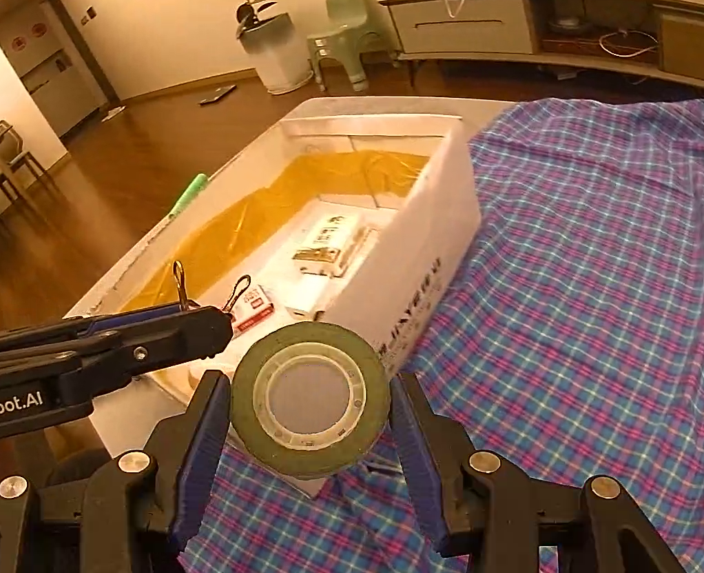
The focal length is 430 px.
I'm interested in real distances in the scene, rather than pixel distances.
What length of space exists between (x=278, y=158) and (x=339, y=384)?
1.288 feet

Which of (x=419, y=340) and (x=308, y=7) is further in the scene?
(x=308, y=7)

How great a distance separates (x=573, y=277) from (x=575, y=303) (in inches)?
1.12

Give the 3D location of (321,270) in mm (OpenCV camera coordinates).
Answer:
(-31, -16, 427)

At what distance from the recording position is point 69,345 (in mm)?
112

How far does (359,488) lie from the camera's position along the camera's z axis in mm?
261

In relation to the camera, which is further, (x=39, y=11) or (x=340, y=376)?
(x=39, y=11)

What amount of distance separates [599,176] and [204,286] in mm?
443

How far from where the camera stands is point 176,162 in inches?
86.27

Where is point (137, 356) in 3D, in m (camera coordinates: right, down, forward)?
(-0.071, 0.024, 0.128)

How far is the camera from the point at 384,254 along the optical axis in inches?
10.32

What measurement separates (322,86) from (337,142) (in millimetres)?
1924

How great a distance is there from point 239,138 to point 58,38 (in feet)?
14.430

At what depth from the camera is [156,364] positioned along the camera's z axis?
0.135 m

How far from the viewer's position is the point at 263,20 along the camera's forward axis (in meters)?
2.085

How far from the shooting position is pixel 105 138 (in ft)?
11.374

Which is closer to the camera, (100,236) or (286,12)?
(100,236)

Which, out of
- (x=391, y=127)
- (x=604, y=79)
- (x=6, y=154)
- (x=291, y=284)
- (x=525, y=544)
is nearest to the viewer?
(x=525, y=544)

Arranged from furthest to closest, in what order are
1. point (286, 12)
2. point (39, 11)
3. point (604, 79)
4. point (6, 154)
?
1. point (39, 11)
2. point (6, 154)
3. point (286, 12)
4. point (604, 79)

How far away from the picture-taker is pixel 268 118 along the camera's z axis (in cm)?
213.4

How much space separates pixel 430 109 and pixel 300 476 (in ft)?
2.036

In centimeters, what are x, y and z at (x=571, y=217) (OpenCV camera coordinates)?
(22.1, -6.6, 38.0)

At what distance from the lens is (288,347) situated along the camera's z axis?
127 millimetres
